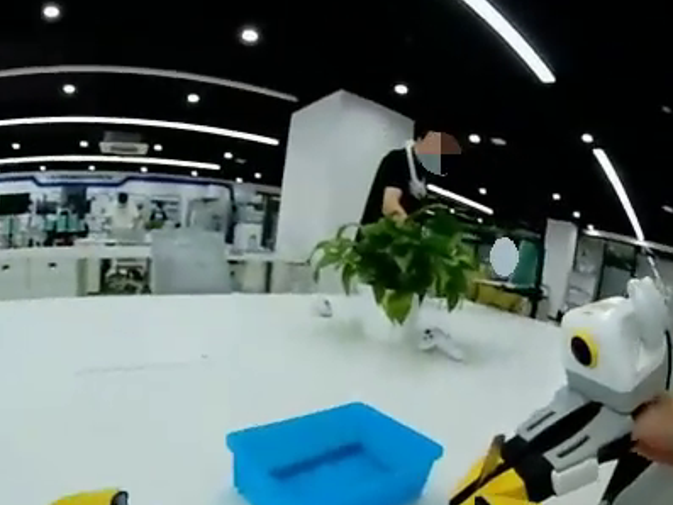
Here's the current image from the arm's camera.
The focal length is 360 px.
<question>Does the potted plant at column 395, row 261 fall at a range of less than 200cm from the camera?</question>
<answer>Yep.</answer>
<question>i need the depth for the spot at column 36, row 305
In cm, please. Number only.</question>
<answer>70.7</answer>
<question>Checking: how far is the container at column 334, row 473 from my camera right now? In cm, please. Number only.</question>
<answer>30.1</answer>
<question>Nearer to camera: the spot at column 83, row 233, or the spot at column 60, row 78?</question>
<answer>spot at column 60, row 78</answer>
<question>camera distance: the spot at column 199, row 207 less than the spot at column 63, row 292?</question>
<answer>Nope.</answer>
